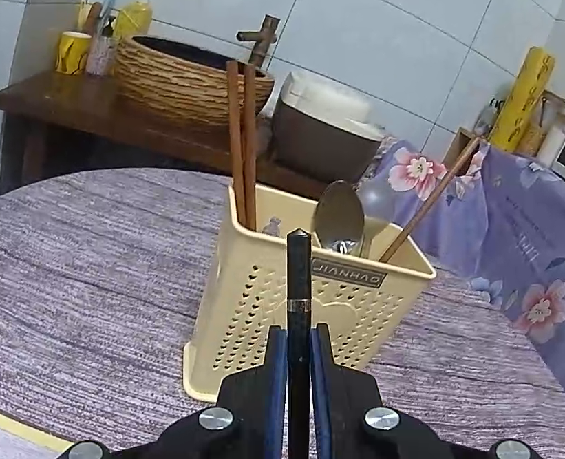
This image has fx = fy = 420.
> Compute the depth of the round grey-clothed table at (58, 264) in camera coordinates. (Unit: metres) Reply in plain English.
It's 0.368 m away.
> Give the depth of the cream perforated plastic utensil holder at (243, 307) relative to the camera. (Unit: metres) Reply in plain English.
0.261 m from the camera.
> Which is nearest the camera out of pixel (447, 438) and pixel (279, 51)? Reply in plain English.
Pixel (447, 438).
> For this image, determine the depth of pixel (361, 169). (Unit: metres) Reply in plain English.
0.902 m.
> How far away does pixel (479, 16) sit from the point where this was shot? (Unit: metres) Reply in plain English.
1.177 m from the camera.
> Give the range difference of pixel (525, 82) relative to pixel (383, 312). (Unit: metres) Reply in plain English.
by 0.817 m
> camera to pixel (315, 378) distance pls
(Unit: metres) Reply in plain English.
Depth: 0.097 m.
